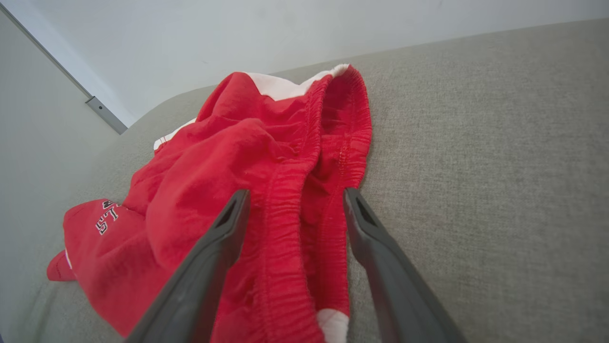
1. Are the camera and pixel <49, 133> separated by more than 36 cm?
Yes.
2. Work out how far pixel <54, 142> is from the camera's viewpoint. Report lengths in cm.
I'd estimate 75.8 cm.
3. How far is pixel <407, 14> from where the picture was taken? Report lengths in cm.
38.0 cm from the camera.
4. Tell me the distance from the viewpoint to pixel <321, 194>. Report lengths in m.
That's 0.144 m.
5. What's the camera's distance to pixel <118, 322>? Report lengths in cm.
It's roughly 13.2 cm from the lens.
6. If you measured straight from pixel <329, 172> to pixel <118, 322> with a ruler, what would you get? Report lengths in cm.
Close to 15.4 cm.
